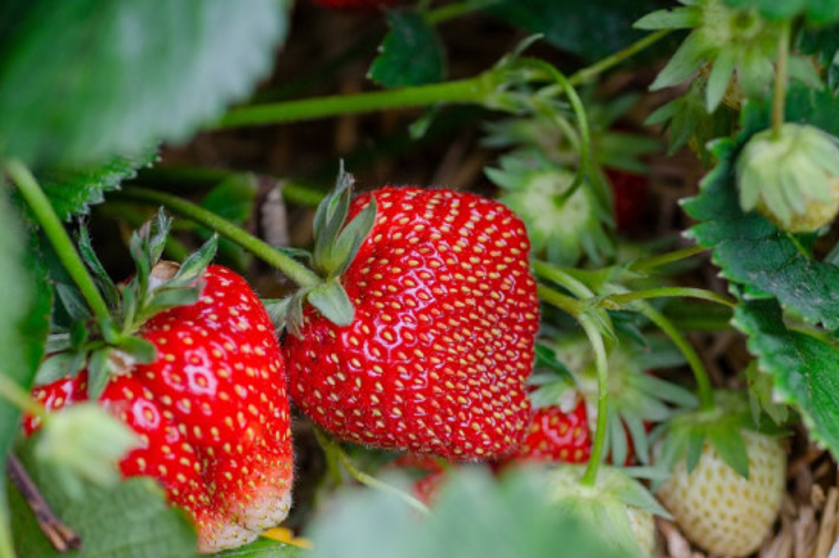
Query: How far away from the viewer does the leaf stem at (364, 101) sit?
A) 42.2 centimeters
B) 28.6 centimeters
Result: B) 28.6 centimeters
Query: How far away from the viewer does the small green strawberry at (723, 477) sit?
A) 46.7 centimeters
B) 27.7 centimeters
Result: B) 27.7 centimeters
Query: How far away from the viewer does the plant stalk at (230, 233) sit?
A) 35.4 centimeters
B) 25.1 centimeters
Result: B) 25.1 centimeters
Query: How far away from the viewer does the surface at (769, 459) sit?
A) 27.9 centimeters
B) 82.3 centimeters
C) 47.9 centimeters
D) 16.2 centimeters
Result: A) 27.9 centimeters
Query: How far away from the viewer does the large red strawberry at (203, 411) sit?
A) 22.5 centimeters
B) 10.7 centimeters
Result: A) 22.5 centimeters
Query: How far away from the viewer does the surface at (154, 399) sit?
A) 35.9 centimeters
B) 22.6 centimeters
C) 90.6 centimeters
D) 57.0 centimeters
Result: B) 22.6 centimeters
